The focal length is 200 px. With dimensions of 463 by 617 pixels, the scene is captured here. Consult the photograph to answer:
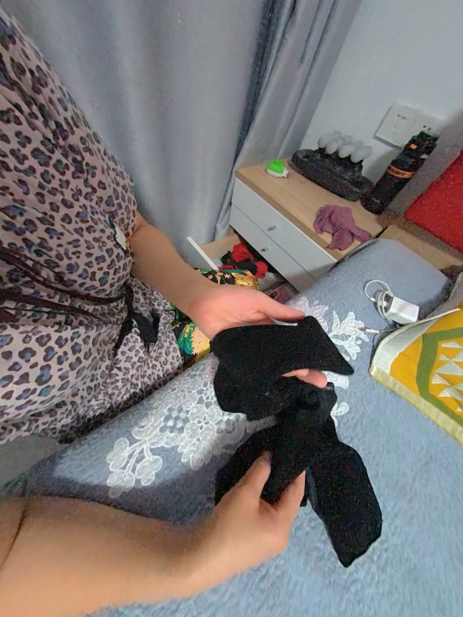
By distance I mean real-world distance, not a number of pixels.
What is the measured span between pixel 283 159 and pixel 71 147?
1.896 ft

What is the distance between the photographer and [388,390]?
333mm

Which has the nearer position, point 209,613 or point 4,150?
point 4,150

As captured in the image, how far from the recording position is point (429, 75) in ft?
1.10

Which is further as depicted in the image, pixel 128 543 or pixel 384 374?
pixel 384 374

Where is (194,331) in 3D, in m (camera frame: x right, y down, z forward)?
(-0.074, 0.044, 0.412)

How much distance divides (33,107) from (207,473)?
0.39 m

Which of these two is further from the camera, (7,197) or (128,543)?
(128,543)

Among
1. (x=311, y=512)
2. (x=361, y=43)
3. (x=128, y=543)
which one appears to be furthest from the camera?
(x=361, y=43)

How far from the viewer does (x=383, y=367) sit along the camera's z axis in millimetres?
344

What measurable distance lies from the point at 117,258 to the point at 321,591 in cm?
42.7

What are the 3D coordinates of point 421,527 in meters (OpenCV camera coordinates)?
(0.239, 0.275, 0.257)

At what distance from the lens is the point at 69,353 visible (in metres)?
0.20

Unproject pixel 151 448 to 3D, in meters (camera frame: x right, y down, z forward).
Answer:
(-0.104, 0.181, 0.267)

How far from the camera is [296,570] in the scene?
228 mm

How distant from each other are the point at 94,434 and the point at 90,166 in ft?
1.08

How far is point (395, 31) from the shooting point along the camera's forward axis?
27.4 centimetres

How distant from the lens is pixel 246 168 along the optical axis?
0.59 metres

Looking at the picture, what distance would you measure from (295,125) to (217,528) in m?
0.71

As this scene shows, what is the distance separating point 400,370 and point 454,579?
0.768 feet

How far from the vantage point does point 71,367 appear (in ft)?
0.66

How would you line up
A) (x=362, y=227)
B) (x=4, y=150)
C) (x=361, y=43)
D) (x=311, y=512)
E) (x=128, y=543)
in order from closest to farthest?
(x=4, y=150) → (x=128, y=543) → (x=311, y=512) → (x=361, y=43) → (x=362, y=227)

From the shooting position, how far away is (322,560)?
0.23 metres
